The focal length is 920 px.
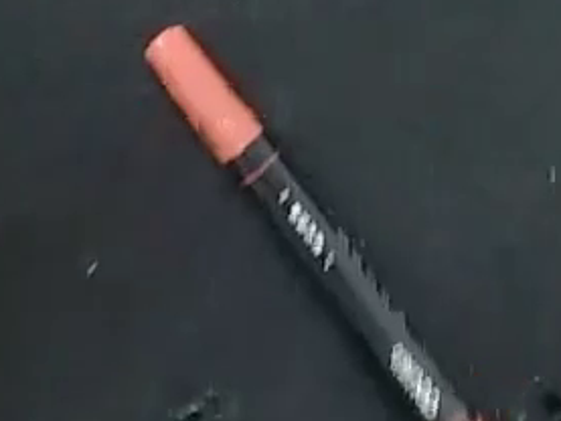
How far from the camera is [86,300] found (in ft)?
0.588

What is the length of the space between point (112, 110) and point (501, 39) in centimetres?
8.0

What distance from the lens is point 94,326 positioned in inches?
7.07

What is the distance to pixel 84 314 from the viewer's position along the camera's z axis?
0.588 ft

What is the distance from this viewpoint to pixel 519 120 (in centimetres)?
19.4

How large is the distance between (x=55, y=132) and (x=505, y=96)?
9.1 cm

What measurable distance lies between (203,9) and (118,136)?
0.029 m

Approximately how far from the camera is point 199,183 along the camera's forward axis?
7.17 inches

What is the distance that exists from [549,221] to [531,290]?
15 mm

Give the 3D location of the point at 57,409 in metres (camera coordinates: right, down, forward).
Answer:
(-0.044, 0.039, 0.179)

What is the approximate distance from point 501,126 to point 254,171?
0.054 m

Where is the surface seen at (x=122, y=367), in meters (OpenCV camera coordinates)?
(-0.031, 0.031, 0.181)

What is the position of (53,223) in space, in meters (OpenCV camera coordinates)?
(-0.043, 0.003, 0.177)

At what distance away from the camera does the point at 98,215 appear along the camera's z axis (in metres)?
0.179

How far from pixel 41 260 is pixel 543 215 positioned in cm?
10.4

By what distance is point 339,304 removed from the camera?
18.8cm

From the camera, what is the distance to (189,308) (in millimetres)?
183

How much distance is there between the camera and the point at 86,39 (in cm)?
17.7
